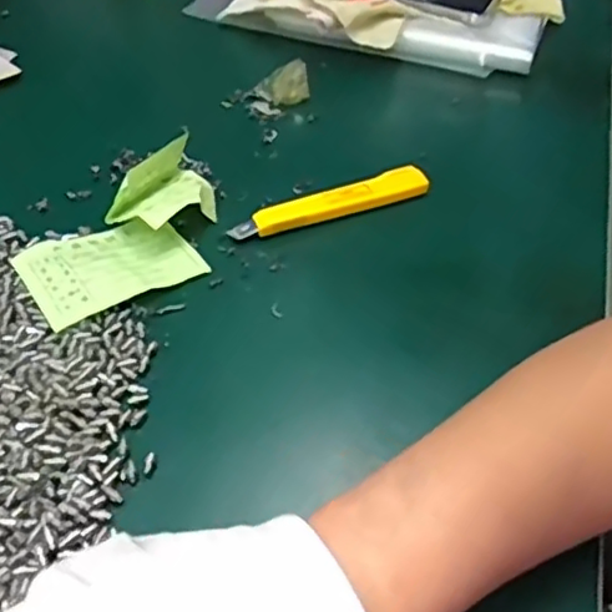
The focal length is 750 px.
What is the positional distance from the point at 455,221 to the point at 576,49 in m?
0.219

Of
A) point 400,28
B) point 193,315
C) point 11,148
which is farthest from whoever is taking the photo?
point 11,148

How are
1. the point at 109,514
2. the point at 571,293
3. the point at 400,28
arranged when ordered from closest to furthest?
the point at 109,514 → the point at 571,293 → the point at 400,28

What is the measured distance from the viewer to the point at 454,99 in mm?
563

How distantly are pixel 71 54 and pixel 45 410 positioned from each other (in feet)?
1.385

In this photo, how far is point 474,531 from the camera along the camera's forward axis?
0.249 metres

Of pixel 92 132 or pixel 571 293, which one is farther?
pixel 92 132

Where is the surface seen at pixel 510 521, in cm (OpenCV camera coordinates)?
(6.8, 7.2, 25.4)

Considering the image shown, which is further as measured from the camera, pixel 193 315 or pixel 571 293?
pixel 571 293

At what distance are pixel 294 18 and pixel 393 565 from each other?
0.439 metres

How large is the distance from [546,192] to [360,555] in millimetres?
377

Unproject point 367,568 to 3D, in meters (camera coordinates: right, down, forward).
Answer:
(0.019, 0.081, 0.233)

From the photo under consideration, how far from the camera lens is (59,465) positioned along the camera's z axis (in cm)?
33.3

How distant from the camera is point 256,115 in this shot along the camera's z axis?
0.530 meters

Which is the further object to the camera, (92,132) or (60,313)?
(92,132)

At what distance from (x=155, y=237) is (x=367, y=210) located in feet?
0.428

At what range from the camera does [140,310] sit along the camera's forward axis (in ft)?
1.309

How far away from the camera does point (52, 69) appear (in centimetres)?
66.2

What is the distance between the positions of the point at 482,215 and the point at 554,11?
0.206 m

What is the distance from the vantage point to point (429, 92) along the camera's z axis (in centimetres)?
56.4

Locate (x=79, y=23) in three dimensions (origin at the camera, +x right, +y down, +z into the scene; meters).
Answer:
(-0.203, -0.253, 0.660)

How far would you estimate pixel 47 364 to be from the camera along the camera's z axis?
368 millimetres

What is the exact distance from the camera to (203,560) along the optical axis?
9.29 inches
